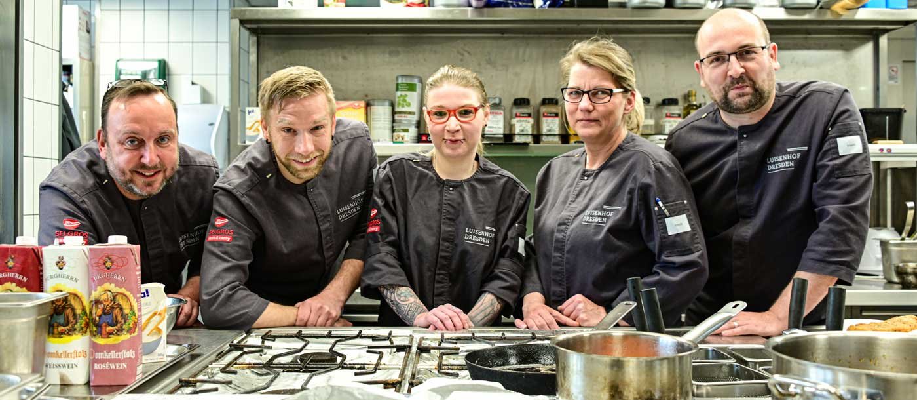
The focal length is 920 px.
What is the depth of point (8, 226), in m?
2.602
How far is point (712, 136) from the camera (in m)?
2.296
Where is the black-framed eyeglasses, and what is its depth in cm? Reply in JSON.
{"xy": [589, 94], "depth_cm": 222.7}
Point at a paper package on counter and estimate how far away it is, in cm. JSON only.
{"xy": [153, 322], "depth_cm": 166.0}
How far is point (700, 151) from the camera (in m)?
2.315
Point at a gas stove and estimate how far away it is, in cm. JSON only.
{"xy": [344, 359], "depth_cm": 169.2}
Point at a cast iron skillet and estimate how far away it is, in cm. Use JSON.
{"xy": [529, 361], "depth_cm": 162.9}
